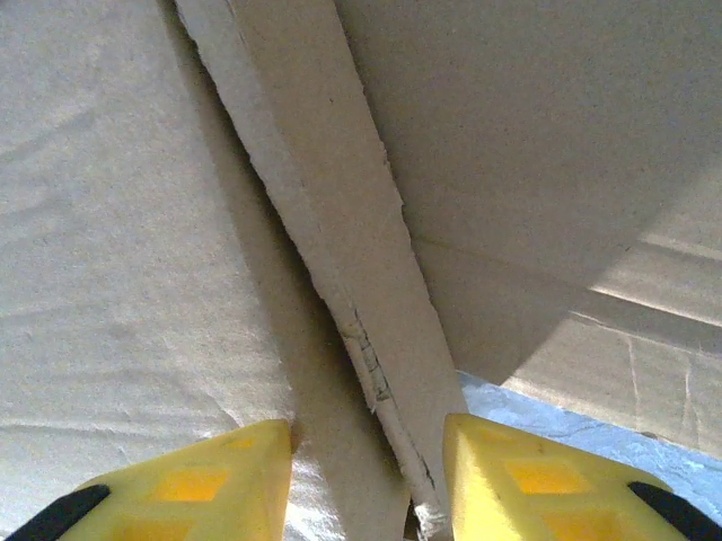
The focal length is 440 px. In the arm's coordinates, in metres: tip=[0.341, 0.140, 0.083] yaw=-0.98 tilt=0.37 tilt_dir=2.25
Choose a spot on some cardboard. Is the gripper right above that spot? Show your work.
Cardboard: at (137, 162)
Where the gripper would land: (434, 295)
Error right in the picture ≈ -0.058 m
Error up in the picture ≈ 0.052 m
Picture right, in the arm's axes = (cos(yaw), sin(yaw)) = (cos(-0.98), sin(-0.98)) = (0.557, -0.830)
Picture up, in the arm's axes = (-sin(yaw), cos(yaw)) = (0.830, 0.557)
Move = error right × picture right + error up × picture up = -0.058 × (0.557, -0.830) + 0.052 × (0.830, 0.557) = (0.011, 0.077) m
Target = tip + move = (0.341, 0.140) + (0.011, 0.077) = (0.352, 0.217) m
Length of the move = √(0.011² + 0.077²) = 0.078 m
Lined up (within 0.02 m)? 0.078 ≥ 0.02, so no
